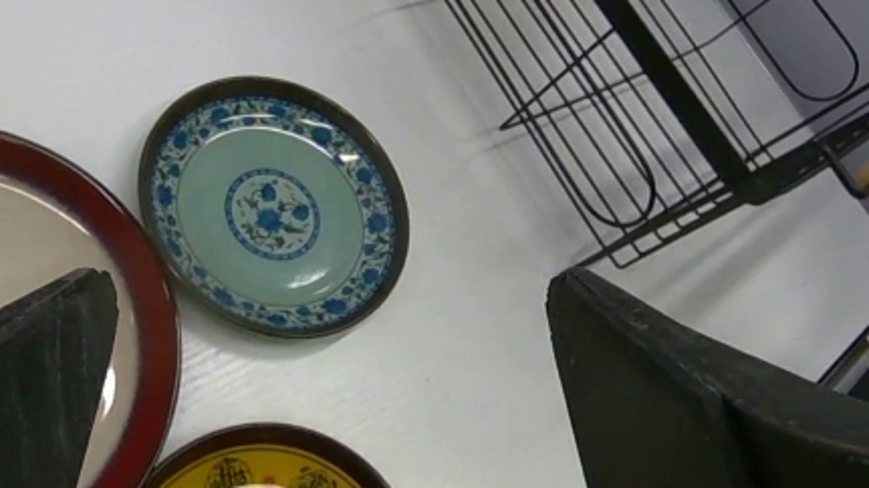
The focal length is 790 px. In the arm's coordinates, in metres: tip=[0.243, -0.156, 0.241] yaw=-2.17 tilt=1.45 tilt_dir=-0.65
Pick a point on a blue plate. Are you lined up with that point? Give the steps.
Blue plate: pixel (273, 200)
Where the gripper would land if it went straight down: (120, 486)
Gap right in the picture ≈ 0.059 m
Gap up in the picture ≈ 0.154 m
Picture right, in the arm's axes = (cos(yaw), sin(yaw)) = (cos(-2.17), sin(-2.17)) = (-0.564, -0.826)
Picture up, in the arm's axes = (-sin(yaw), cos(yaw)) = (0.826, -0.564)
Move = gap right * picture right + gap up * picture up = 0.059 * (-0.564, -0.826) + 0.154 * (0.826, -0.564) = (0.094, -0.136) m
Goal = tip + move = (0.243, -0.156) + (0.094, -0.136) = (0.337, -0.292) m
Length of the move = sqrt(0.094^2 + (-0.136)^2) = 0.165 m
Lined up (within 0.02 m)? 0.165 >= 0.02, so no
